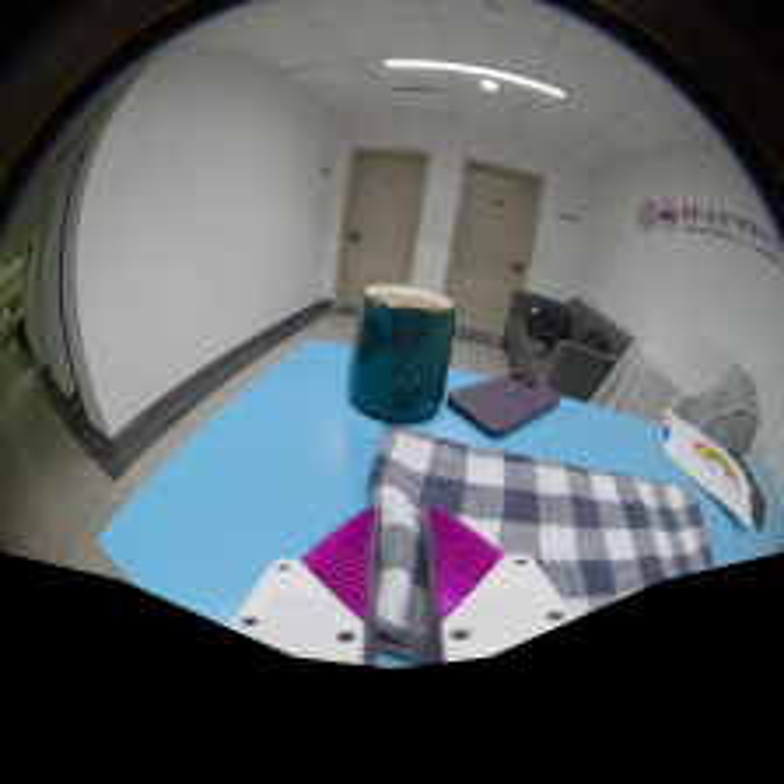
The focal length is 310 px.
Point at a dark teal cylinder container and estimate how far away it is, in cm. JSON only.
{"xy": [404, 351], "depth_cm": 26.6}
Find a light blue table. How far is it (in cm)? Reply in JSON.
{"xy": [246, 474], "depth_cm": 21.5}
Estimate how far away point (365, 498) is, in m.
0.215
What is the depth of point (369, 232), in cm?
342.4
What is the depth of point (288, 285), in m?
2.924
